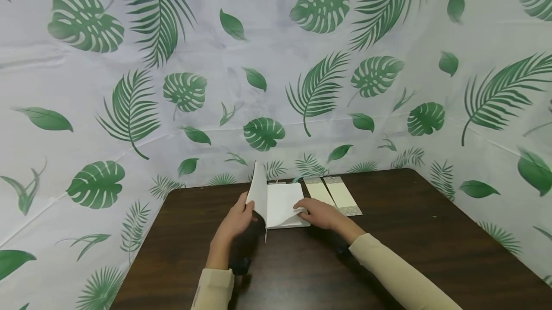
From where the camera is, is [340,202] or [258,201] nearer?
[258,201]

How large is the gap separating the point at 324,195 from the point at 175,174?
1.886ft

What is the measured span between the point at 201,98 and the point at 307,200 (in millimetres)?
491

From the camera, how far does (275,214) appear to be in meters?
0.666

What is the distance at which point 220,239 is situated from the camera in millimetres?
464

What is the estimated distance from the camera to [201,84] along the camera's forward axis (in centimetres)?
63.2

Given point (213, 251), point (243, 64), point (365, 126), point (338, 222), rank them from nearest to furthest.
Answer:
point (213, 251) < point (338, 222) < point (243, 64) < point (365, 126)

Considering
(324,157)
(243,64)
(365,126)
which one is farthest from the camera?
(324,157)

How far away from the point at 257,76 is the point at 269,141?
0.248m

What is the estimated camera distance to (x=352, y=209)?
0.698 m

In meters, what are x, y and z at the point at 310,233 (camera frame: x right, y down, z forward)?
(0.111, 0.261, 0.622)

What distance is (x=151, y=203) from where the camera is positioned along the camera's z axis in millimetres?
722

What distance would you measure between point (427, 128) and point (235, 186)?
0.789 m

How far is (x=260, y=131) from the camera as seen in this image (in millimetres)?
729

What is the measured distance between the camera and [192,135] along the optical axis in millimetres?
734

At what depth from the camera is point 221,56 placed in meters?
0.586

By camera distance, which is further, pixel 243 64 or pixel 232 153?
pixel 232 153

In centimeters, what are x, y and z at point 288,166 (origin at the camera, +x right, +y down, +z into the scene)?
(6.2, 4.7, 83.0)

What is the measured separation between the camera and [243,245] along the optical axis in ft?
1.952

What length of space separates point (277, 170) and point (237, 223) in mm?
374

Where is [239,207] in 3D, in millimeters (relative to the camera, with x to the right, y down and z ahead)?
(-90, 151, 545)

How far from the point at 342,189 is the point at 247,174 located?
37.2 centimetres

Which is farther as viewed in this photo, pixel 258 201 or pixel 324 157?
pixel 324 157
